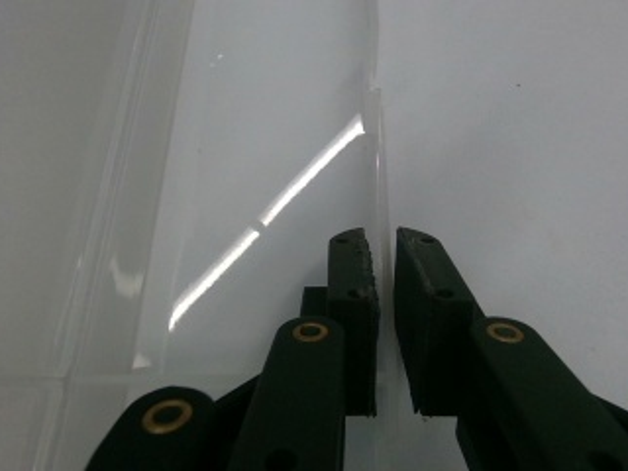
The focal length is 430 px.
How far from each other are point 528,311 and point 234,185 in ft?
0.319

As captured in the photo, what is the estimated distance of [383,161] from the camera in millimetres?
136

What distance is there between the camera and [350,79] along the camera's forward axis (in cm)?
15.1

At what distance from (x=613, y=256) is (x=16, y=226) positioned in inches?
7.52

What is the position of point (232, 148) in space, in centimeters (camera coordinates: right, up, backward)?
(-2.7, 3.0, -14.8)

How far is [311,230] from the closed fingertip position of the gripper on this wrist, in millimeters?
28

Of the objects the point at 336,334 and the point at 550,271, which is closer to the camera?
the point at 336,334

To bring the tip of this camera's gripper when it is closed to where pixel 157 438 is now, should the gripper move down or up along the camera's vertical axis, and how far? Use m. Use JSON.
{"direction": "down", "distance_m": 0.018}

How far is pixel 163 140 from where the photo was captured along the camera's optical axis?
15.0 cm

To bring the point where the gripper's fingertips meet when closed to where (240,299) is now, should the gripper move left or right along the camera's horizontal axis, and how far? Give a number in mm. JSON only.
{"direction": "left", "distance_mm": 37}

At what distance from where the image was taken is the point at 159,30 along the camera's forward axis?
0.176 m

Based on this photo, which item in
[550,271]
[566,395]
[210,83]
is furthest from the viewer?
[210,83]

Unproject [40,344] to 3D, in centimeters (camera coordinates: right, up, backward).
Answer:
(-8.0, -3.2, -13.1)

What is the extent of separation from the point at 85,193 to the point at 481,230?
0.131 meters

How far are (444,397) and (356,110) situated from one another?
0.331 feet

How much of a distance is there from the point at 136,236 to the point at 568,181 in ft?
0.433

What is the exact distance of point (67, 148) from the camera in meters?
0.164

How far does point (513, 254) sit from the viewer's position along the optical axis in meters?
0.118

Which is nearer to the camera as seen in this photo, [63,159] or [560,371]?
[560,371]

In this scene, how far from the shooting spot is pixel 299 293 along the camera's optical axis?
0.116 m

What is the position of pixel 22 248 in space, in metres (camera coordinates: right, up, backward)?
(-0.097, -0.004, -0.149)

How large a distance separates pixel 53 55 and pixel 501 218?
18.5cm

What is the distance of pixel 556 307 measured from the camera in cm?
11.1

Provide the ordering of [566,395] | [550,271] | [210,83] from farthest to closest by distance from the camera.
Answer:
[210,83]
[550,271]
[566,395]

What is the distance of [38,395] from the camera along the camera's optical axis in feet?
0.405

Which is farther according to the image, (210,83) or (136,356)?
(210,83)

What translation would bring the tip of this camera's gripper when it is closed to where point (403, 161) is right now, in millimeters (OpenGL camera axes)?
(11, 31, -22)
